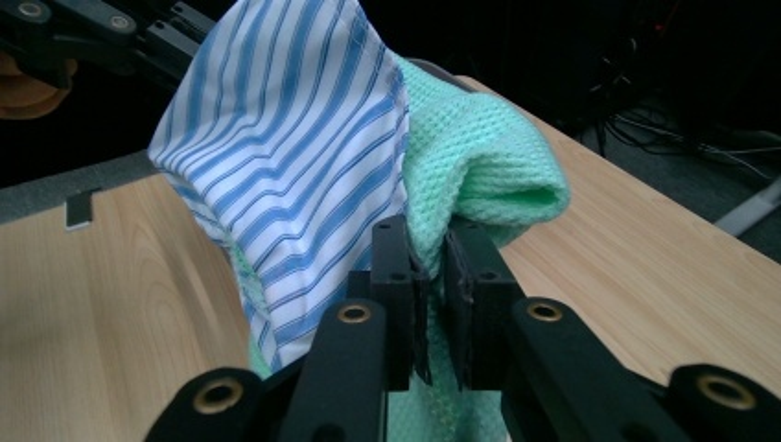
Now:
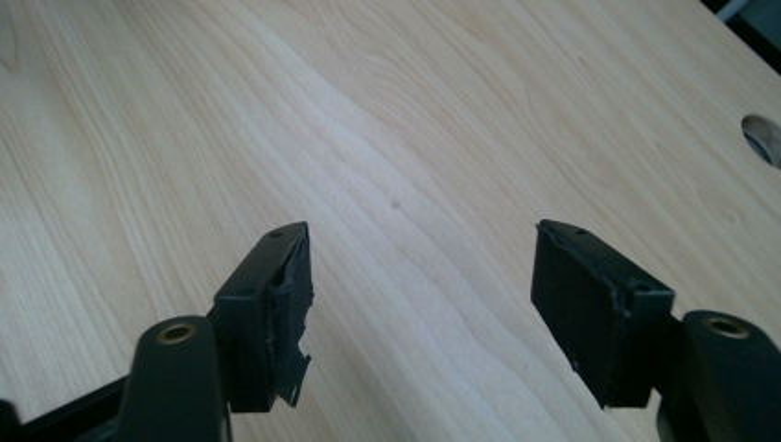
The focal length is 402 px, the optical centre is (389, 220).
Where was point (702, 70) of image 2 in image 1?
out of view
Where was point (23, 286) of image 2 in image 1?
out of view
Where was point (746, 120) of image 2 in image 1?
out of view
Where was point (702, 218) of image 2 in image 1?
out of view
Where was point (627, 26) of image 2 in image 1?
[700, 314]
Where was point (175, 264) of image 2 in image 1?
out of view
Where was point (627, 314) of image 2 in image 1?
on the gripper
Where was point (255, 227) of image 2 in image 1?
out of view
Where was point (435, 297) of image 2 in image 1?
out of view
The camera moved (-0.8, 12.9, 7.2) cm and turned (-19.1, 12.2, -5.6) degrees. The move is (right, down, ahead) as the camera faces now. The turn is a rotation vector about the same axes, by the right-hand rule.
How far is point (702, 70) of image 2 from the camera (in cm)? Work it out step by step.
Same point in image 1: out of view, so can't triangulate
Depth by eye ≈ 30.8 cm
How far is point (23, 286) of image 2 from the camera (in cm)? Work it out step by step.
Same point in image 1: out of view, so can't triangulate
Depth by eye ≈ 13.8 cm
